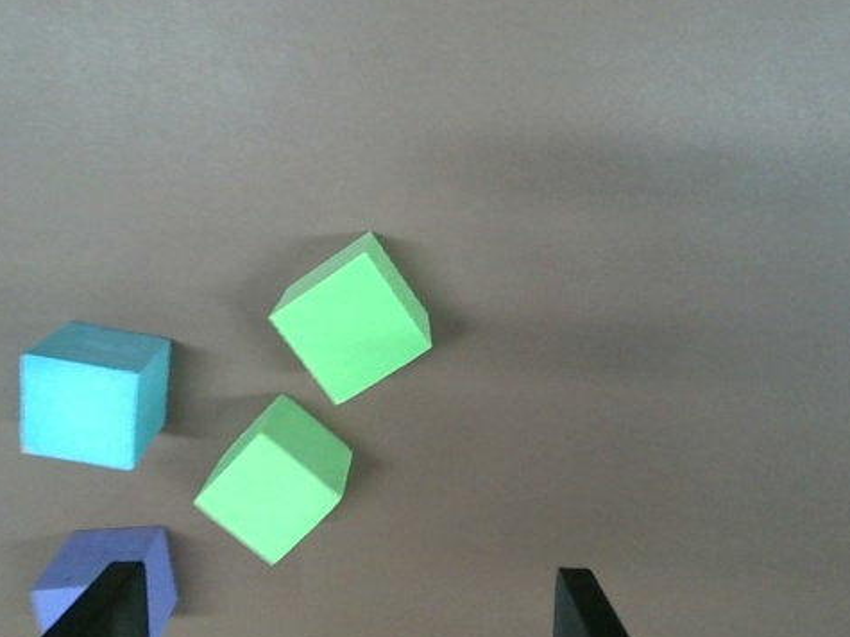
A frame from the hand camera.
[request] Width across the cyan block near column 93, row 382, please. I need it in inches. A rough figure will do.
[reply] 3
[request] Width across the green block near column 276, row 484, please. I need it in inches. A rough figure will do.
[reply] 3
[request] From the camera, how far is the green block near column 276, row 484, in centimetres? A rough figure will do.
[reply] 38
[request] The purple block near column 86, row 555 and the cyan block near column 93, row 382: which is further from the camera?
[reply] purple block
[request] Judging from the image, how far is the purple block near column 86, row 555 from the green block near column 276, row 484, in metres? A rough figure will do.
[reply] 0.15
